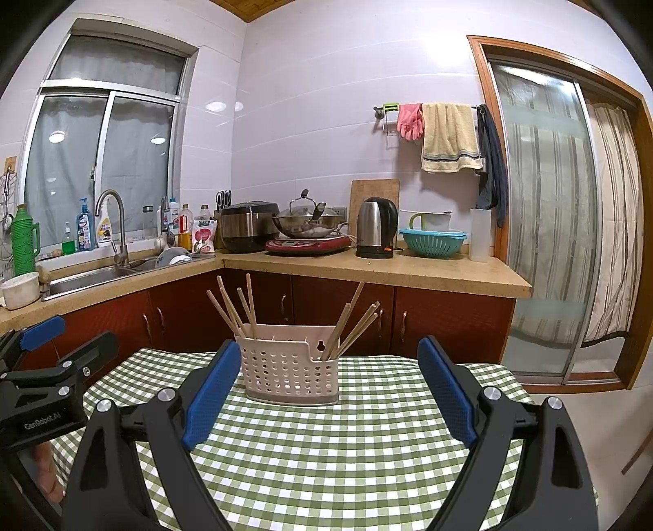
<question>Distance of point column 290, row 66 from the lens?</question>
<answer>Depth: 50.0 in.</answer>
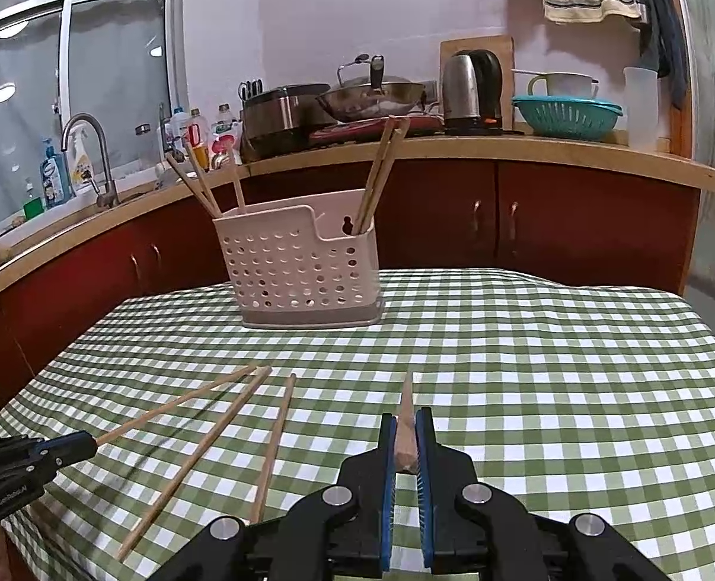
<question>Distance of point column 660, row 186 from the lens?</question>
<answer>Depth: 16.4 in.</answer>
